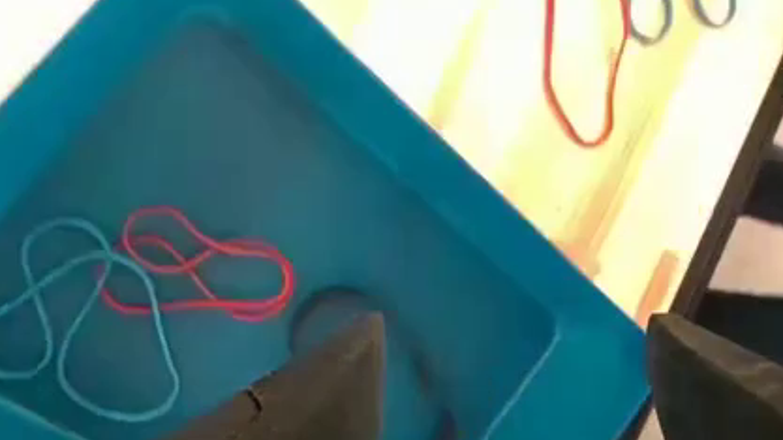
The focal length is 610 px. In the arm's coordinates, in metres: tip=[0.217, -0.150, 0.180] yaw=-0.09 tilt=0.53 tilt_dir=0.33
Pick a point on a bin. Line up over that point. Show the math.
Bin: pixel (423, 136)
Spot straight below the gripper: (297, 229)
Error right in the picture ≈ 0.035 m
Error up in the picture ≈ 0.038 m
Picture right, in the arm's axes = (cos(yaw), sin(yaw)) = (cos(-0.09), sin(-0.09)) = (0.996, -0.090)
Picture up, in the arm's axes = (-sin(yaw), cos(yaw)) = (0.090, 0.996)
Move = error right · picture right + error up · picture up = 0.035 · (0.996, -0.090) + 0.038 · (0.090, 0.996) = (0.038, 0.035) m
Goal = tip + move = (0.217, -0.150) + (0.038, 0.035) = (0.255, -0.115) m
Distance to move = √(0.038² + 0.035²) = 0.052 m
Already lined up (within 0.02 m)? 0.052 ≥ 0.02, so no
